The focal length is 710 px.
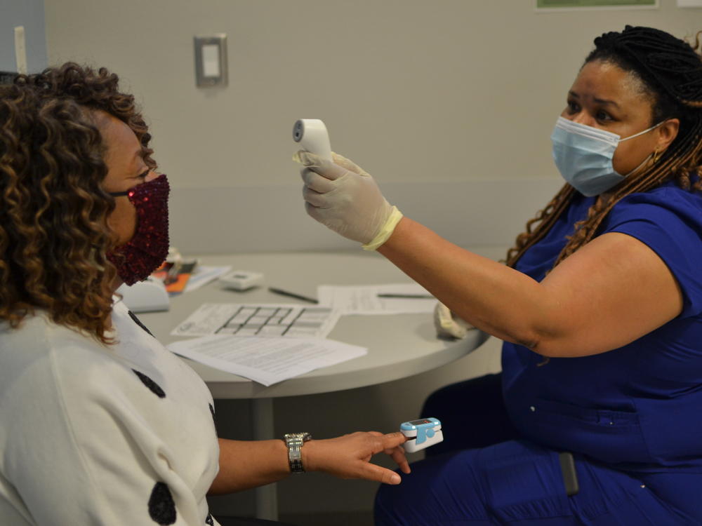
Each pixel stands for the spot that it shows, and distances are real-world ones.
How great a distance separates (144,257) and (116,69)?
4.41ft

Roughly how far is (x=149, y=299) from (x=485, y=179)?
1.13 m

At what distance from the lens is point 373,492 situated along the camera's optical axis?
2.21 metres

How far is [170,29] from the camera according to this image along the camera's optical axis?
2.07 meters

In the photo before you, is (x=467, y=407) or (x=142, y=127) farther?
(x=467, y=407)

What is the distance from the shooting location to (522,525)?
118cm

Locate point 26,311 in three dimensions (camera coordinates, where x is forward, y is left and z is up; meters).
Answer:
(0.79, 0.36, -0.05)

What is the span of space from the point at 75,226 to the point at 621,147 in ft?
3.13

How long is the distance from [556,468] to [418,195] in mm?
1153

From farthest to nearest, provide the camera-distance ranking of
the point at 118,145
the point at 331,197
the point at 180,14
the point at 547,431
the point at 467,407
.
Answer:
the point at 180,14, the point at 467,407, the point at 547,431, the point at 331,197, the point at 118,145

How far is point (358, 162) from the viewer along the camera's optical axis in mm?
2182

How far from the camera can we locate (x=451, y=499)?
4.02 ft

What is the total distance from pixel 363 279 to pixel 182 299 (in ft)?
1.56

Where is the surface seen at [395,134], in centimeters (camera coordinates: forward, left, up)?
(217, -14, 40)

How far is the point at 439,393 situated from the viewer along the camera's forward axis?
1717 mm

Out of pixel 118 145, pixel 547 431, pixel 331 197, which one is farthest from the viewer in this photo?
pixel 547 431

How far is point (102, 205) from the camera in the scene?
0.80 m

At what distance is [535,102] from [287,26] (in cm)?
78

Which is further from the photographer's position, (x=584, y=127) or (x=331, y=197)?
(x=584, y=127)

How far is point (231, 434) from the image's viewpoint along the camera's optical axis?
2.13m

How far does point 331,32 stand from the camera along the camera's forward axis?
2.09 m

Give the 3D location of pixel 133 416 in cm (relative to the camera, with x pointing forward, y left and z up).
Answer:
(77, 24, -17)

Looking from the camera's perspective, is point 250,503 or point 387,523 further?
point 250,503
